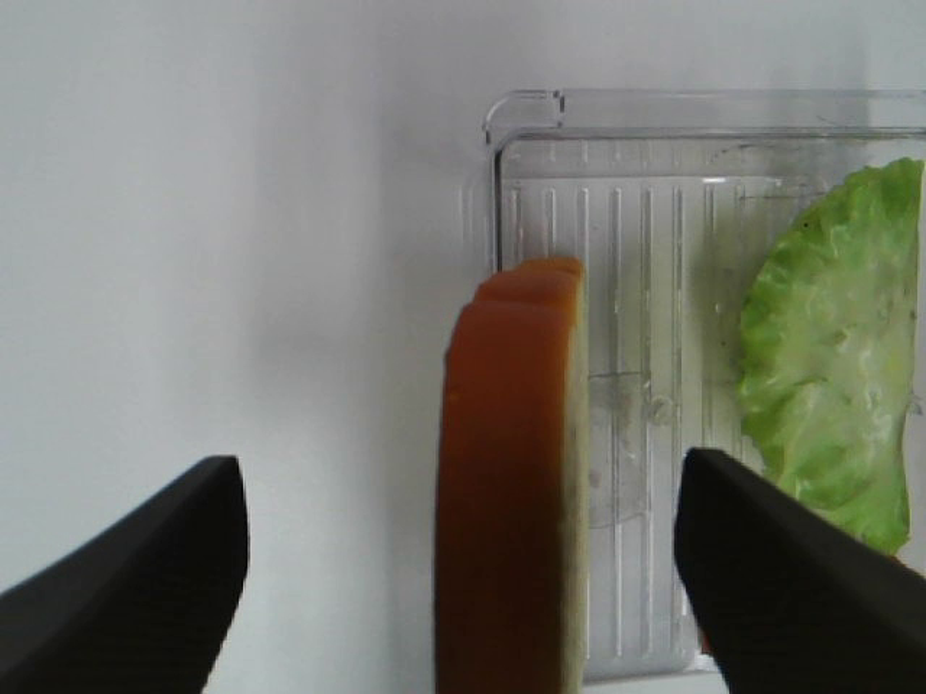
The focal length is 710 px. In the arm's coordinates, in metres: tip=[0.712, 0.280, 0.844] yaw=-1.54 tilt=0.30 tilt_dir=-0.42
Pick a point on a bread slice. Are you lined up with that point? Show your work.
Bread slice: pixel (512, 477)
Going straight down, the gripper lands at: (459, 502)
Error right in the image ≈ 0.005 m
Error up in the image ≈ 0.010 m
Image right, in the arm's axes = (cos(yaw), sin(yaw)) = (cos(-1.54), sin(-1.54)) = (0.031, -1.000)
Image up, in the arm's axes = (-sin(yaw), cos(yaw)) = (1.000, 0.031)
Move = error right · image right + error up · image up = 0.005 · (0.031, -1.000) + 0.010 · (1.000, 0.031) = (0.010, -0.005) m
New position = tip + move = (0.712, 0.280) + (0.010, -0.005) = (0.722, 0.275) m
Length of the move = √(0.010² + (-0.005)²) = 0.011 m
Lined up (within 0.02 m)? 0.011 < 0.02, so yes
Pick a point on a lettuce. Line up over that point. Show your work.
Lettuce: pixel (828, 321)
Going straight down, the gripper lands at: (459, 502)
Error right in the image ≈ 0.110 m
Error up in the image ≈ 0.025 m
Image right, in the arm's axes = (cos(yaw), sin(yaw)) = (cos(-1.54), sin(-1.54)) = (0.031, -1.000)
Image up, in the arm's axes = (-sin(yaw), cos(yaw)) = (1.000, 0.031)
Move = error right · image right + error up · image up = 0.110 · (0.031, -1.000) + 0.025 · (1.000, 0.031) = (0.028, -0.109) m
New position = tip + move = (0.712, 0.280) + (0.028, -0.109) = (0.740, 0.171) m
Length of the move = √(0.028² + (-0.109)²) = 0.113 m
Lined up already (within 0.02 m)? 0.113 ≥ 0.02, so no
